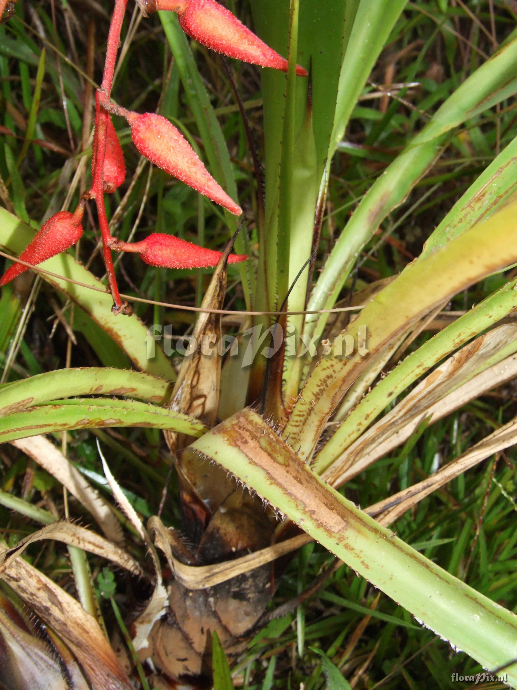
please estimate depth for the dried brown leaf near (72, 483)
About 29.5 centimeters
